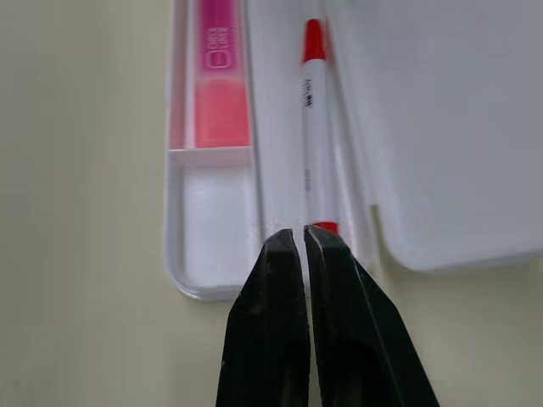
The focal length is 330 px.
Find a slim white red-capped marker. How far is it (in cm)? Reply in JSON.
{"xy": [321, 197], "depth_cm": 15.5}
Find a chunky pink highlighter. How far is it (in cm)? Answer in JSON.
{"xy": [221, 103], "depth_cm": 16.4}
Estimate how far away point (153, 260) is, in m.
0.146
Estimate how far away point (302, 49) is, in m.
0.186
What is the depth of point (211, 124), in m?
0.161
